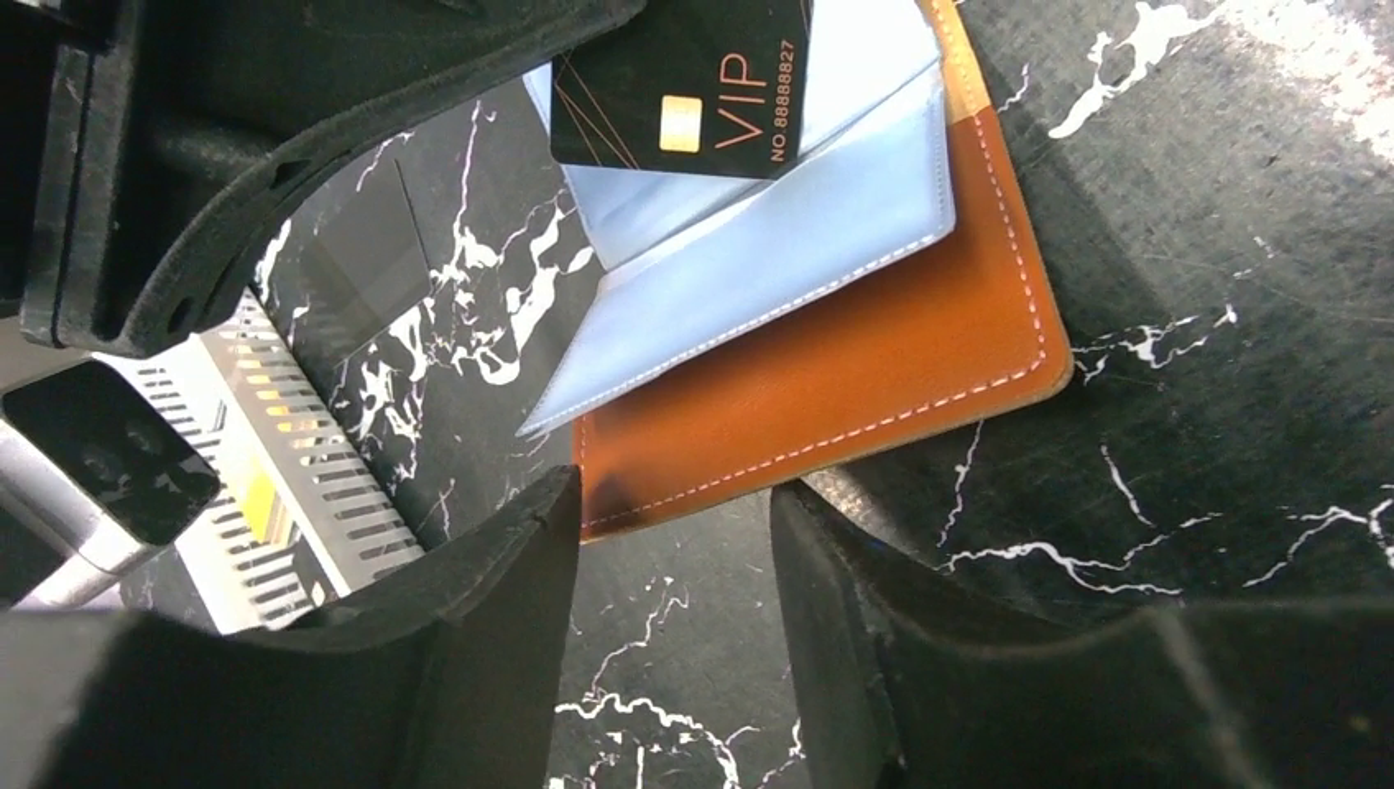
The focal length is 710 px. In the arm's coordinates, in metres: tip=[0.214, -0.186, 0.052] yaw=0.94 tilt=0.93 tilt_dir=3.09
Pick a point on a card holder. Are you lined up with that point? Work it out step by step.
Card holder: at (733, 247)
Spot straight below the gripper: (672, 485)
Error right in the image ≈ 0.007 m
Error up in the image ≈ 0.050 m
Image right, in the arm's axes = (cos(yaw), sin(yaw)) = (cos(0.94), sin(0.94)) = (0.590, 0.808)
Image up, in the arm's axes = (-sin(yaw), cos(yaw)) = (-0.808, 0.590)
Move = error right * image right + error up * image up = 0.007 * (0.590, 0.808) + 0.050 * (-0.808, 0.590) = (-0.036, 0.035) m
Target = tip + move = (0.214, -0.186) + (-0.036, 0.035) = (0.178, -0.151) m
Length of the move = sqrt((-0.036)^2 + 0.035^2) = 0.050 m
Lined up (within 0.02 m)? 0.050 >= 0.02, so no
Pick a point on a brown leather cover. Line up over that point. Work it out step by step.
Brown leather cover: at (931, 346)
Spot straight below the gripper: (672, 485)
Error right in the image ≈ 0.051 m
Error up in the image ≈ 0.031 m
Image right, in the arm's axes = (cos(yaw), sin(yaw)) = (cos(0.94), sin(0.94)) = (0.590, 0.808)
Image up, in the arm's axes = (-sin(yaw), cos(yaw)) = (-0.808, 0.590)
Move = error right * image right + error up * image up = 0.051 * (0.590, 0.808) + 0.031 * (-0.808, 0.590) = (0.005, 0.059) m
Target = tip + move = (0.214, -0.186) + (0.005, 0.059) = (0.219, -0.127) m
Length of the move = sqrt(0.005^2 + 0.059^2) = 0.059 m
Lined up before moving (within 0.02 m)? 0.059 >= 0.02, so no
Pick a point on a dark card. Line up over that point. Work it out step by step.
Dark card: at (679, 91)
Spot straight below the gripper: (672, 485)
Error right in the image ≈ -0.006 m
Error up in the image ≈ 0.082 m
Image right, in the arm's axes = (cos(yaw), sin(yaw)) = (cos(0.94), sin(0.94)) = (0.590, 0.808)
Image up, in the arm's axes = (-sin(yaw), cos(yaw)) = (-0.808, 0.590)
Move = error right * image right + error up * image up = -0.006 * (0.590, 0.808) + 0.082 * (-0.808, 0.590) = (-0.070, 0.044) m
Target = tip + move = (0.214, -0.186) + (-0.070, 0.044) = (0.144, -0.142) m
Length of the move = sqrt((-0.070)^2 + 0.044^2) = 0.083 m
Lined up before moving (within 0.02 m)? 0.083 >= 0.02, so no
